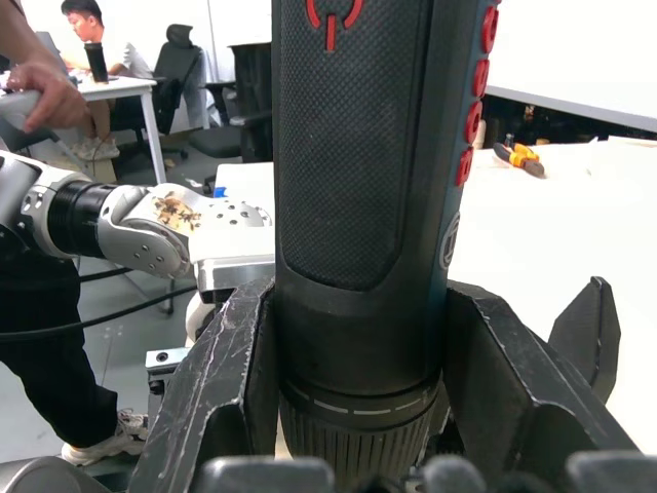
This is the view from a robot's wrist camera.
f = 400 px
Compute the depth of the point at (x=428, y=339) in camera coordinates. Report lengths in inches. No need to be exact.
It's about 3 in away.
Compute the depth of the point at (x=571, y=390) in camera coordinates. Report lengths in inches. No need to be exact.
It's about 2 in away.
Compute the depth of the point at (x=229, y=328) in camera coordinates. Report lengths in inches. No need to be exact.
It's about 3 in away.
